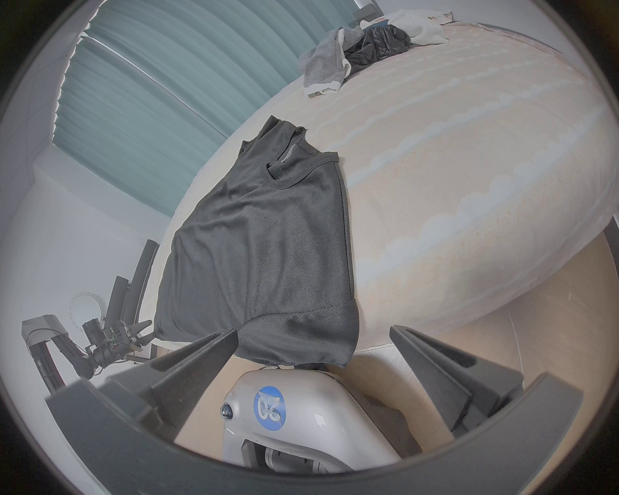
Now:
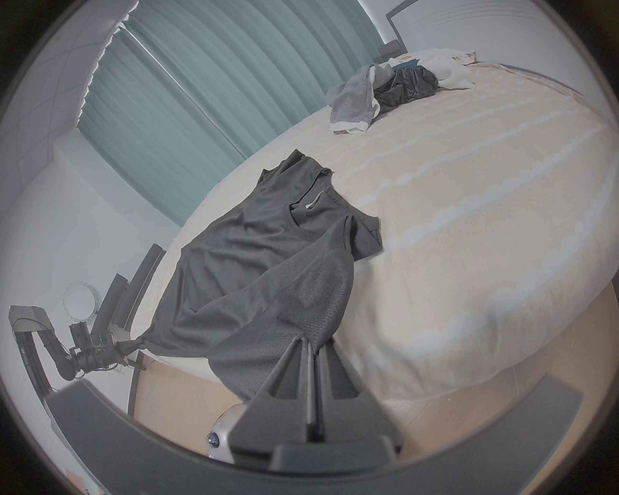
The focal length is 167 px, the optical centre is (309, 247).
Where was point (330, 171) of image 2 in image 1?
[304, 129]
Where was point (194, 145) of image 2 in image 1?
[172, 134]
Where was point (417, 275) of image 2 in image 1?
[385, 192]
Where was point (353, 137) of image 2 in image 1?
[326, 97]
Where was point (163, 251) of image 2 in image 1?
[158, 244]
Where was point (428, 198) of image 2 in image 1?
[394, 131]
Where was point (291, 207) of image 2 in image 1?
[268, 165]
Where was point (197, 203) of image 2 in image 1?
[184, 193]
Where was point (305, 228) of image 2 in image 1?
[281, 179]
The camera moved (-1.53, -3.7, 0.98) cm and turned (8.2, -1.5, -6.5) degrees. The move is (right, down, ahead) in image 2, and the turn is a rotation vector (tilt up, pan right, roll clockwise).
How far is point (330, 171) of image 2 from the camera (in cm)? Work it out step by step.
In image 1: (304, 129)
Lens distortion: too large to triangulate
Depth: about 26.3 cm
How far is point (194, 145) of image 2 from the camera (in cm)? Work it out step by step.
In image 1: (172, 134)
Lens distortion: too large to triangulate
Depth: about 140.4 cm
